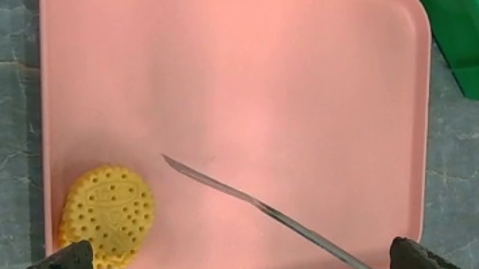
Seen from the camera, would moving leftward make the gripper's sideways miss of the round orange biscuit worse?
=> no
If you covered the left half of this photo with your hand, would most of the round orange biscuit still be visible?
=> no
